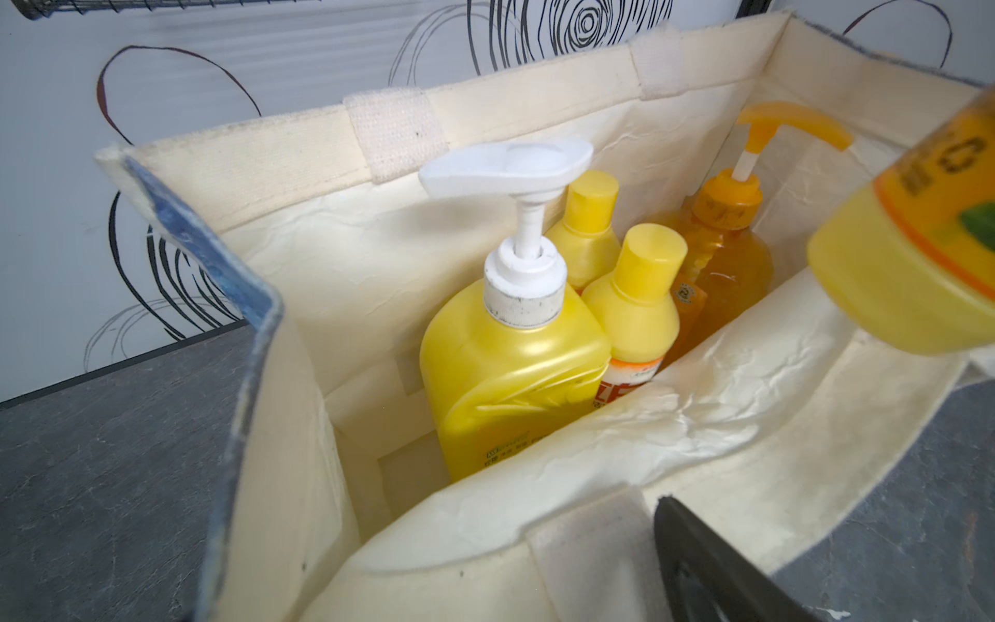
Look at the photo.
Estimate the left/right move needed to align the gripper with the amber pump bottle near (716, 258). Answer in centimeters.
right 15.4 centimeters
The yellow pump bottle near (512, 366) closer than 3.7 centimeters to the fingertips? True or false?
false
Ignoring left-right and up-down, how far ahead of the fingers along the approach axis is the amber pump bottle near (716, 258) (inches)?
6.6 inches
